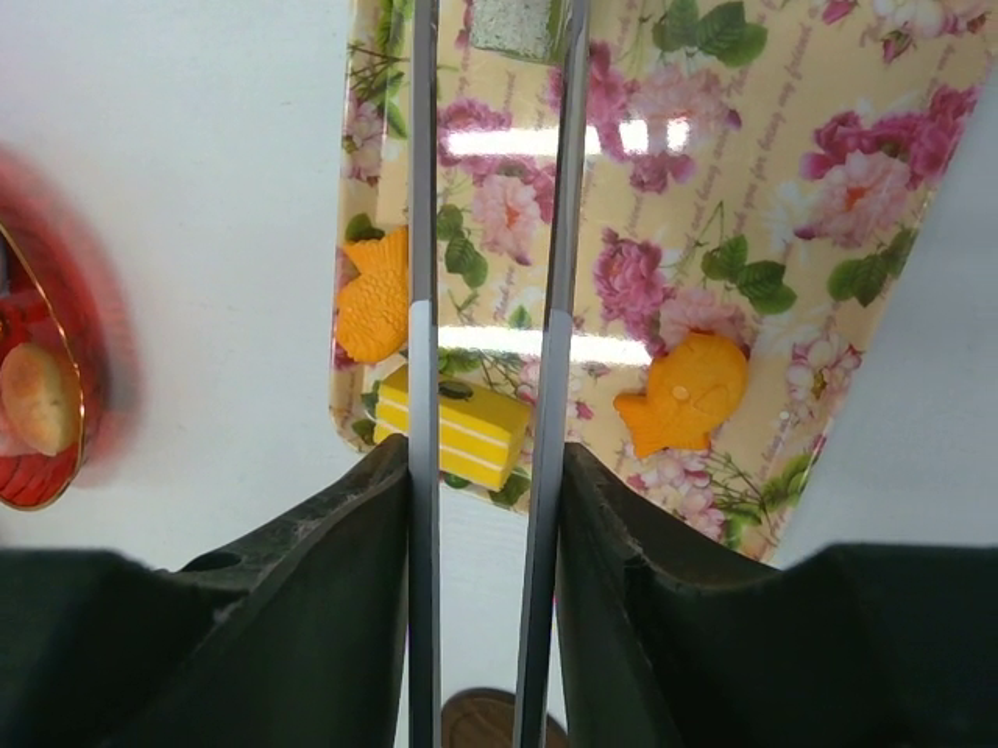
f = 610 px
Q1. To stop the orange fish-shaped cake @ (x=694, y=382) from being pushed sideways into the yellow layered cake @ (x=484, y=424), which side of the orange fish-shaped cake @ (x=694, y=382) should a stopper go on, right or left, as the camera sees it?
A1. Left

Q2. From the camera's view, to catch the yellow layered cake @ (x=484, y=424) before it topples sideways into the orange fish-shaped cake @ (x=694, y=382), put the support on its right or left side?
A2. Right

